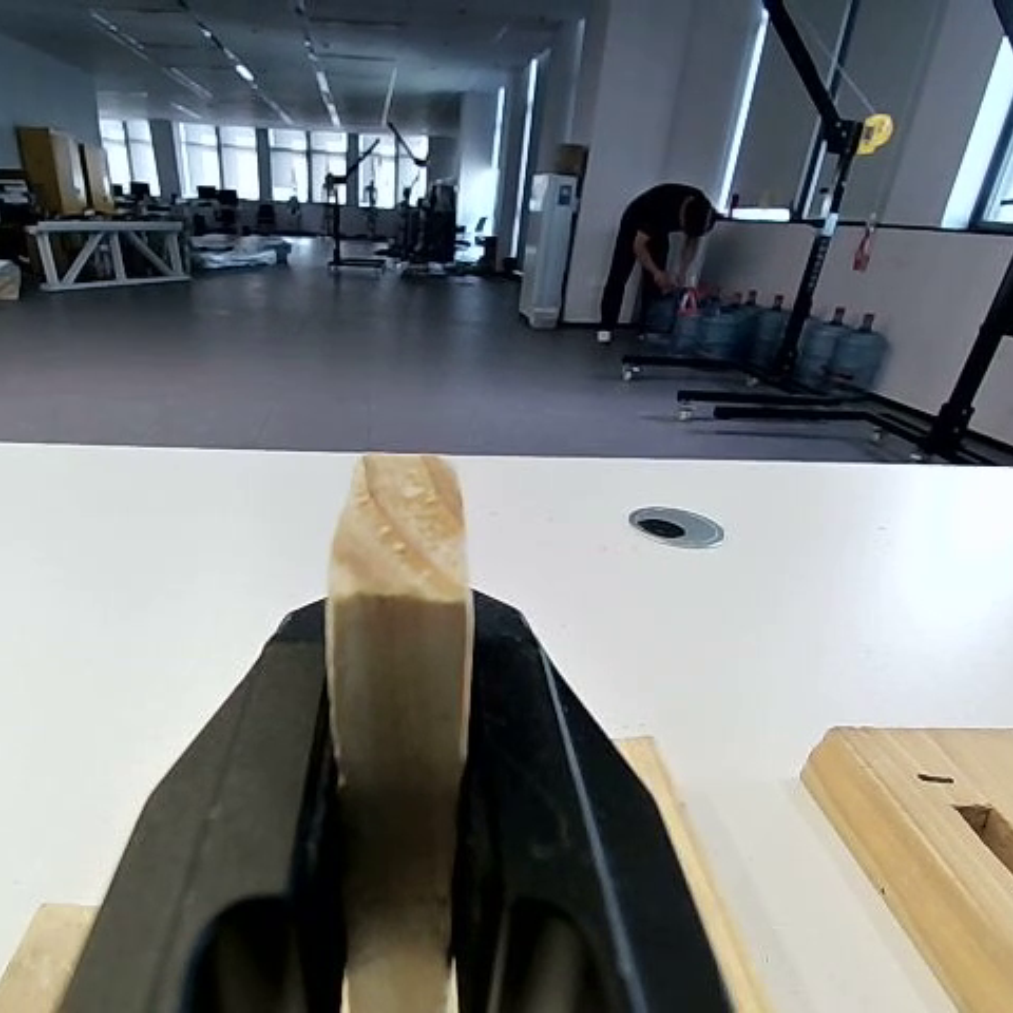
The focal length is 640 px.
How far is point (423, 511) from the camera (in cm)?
6.9
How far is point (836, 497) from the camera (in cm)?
47.3
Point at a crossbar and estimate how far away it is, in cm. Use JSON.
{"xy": [399, 699], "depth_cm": 6.0}
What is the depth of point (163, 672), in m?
0.269
